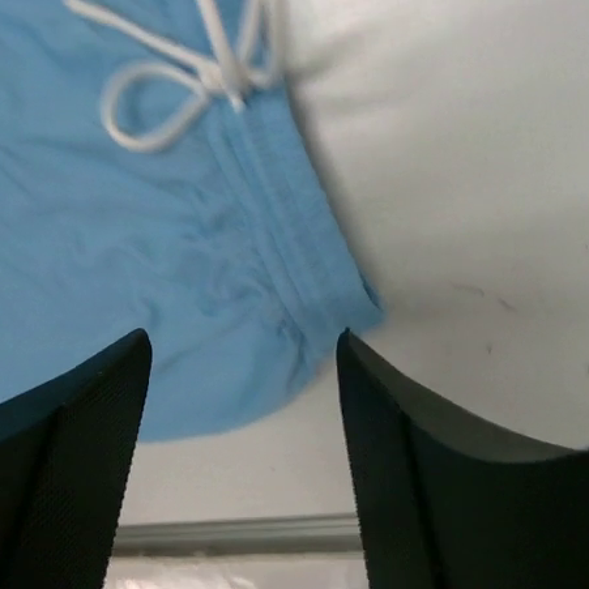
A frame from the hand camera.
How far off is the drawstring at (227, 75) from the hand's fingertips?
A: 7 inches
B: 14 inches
A
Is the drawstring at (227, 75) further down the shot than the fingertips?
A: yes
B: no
B
